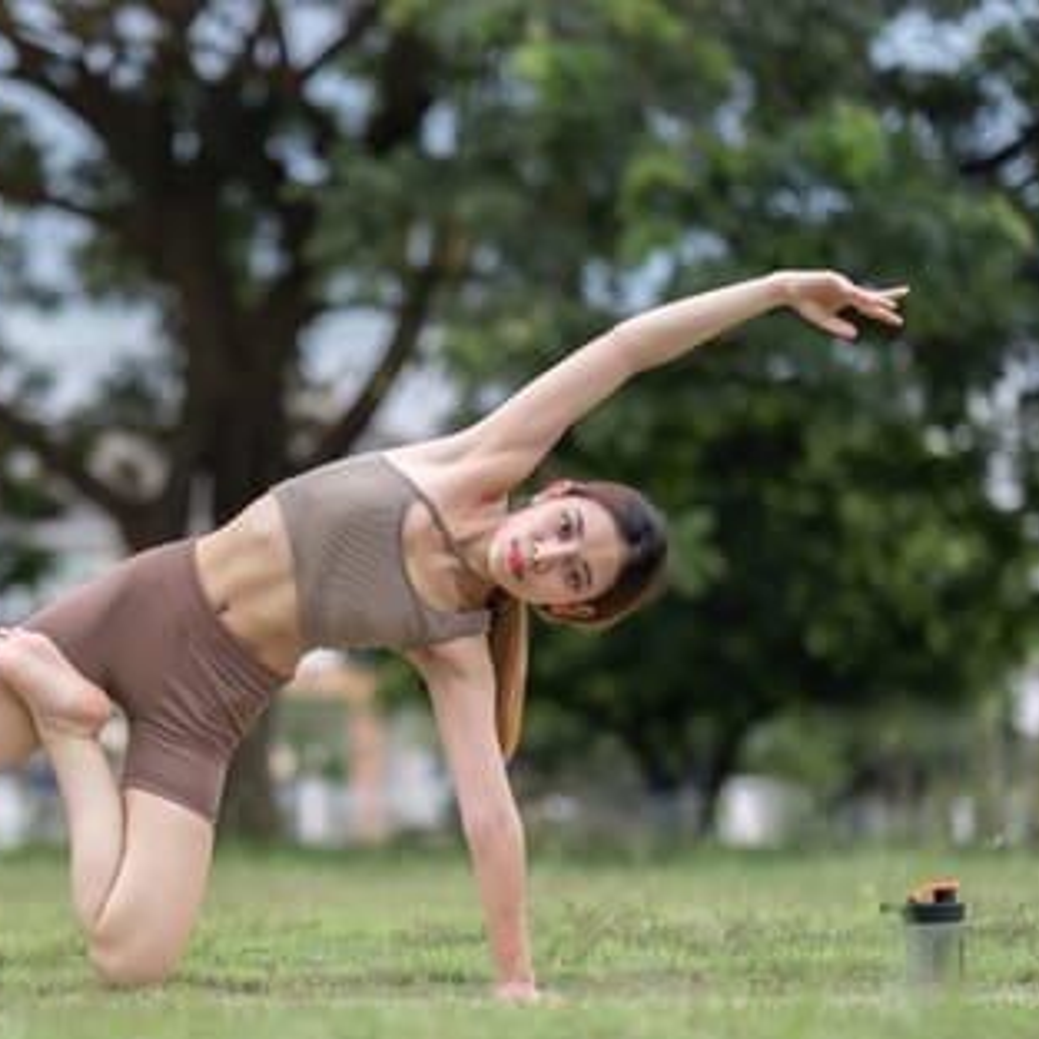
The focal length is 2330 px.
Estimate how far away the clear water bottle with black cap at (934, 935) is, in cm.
509.0
